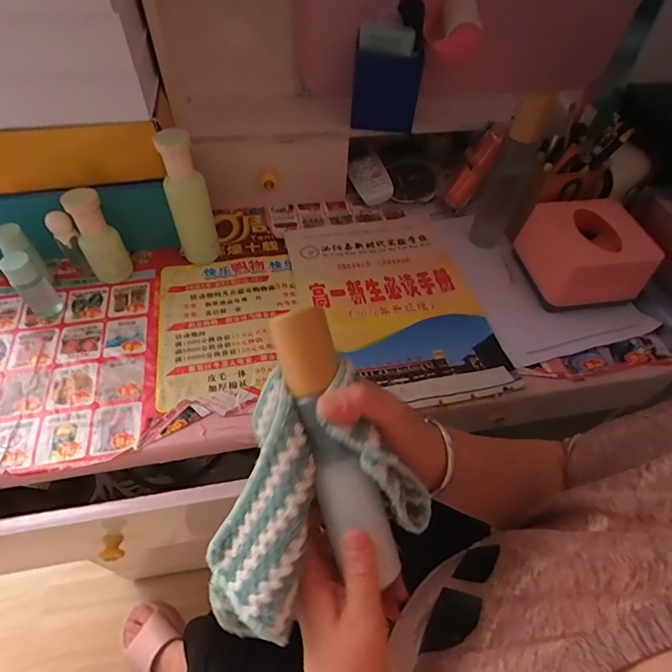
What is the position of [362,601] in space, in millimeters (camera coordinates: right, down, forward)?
(15, 151, 246)

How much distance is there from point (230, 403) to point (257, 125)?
44.1cm

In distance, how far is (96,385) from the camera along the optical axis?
43.0 centimetres

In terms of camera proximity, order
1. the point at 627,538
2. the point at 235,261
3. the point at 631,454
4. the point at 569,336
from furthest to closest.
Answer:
the point at 235,261 > the point at 569,336 > the point at 631,454 > the point at 627,538

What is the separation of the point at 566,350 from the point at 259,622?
1.354ft

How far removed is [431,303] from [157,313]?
318mm

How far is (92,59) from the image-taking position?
397 millimetres

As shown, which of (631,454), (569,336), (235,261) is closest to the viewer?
(631,454)

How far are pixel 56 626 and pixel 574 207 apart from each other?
47.98 inches

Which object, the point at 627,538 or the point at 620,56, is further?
the point at 620,56

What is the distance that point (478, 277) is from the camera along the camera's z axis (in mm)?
548

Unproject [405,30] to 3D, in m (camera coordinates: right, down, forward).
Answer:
(0.080, -0.354, 0.501)

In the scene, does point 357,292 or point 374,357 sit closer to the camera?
point 374,357

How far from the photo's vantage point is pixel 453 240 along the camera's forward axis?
59.9 cm

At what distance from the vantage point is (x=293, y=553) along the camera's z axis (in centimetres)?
24.5

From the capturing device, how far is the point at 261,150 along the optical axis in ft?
1.923

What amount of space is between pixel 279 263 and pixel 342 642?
0.413m

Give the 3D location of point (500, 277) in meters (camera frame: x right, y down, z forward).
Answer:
(0.210, -0.075, 0.554)

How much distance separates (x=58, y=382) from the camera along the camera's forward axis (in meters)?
0.430

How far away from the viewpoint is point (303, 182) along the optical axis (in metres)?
0.622

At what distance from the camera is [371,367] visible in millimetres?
451

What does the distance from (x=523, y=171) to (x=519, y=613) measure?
0.459 meters

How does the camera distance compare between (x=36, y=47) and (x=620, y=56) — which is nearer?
(x=36, y=47)
